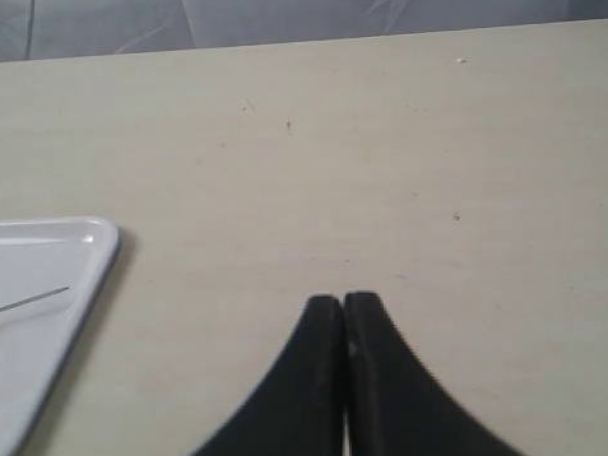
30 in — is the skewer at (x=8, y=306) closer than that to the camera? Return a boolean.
true
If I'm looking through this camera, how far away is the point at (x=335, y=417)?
about 87 mm
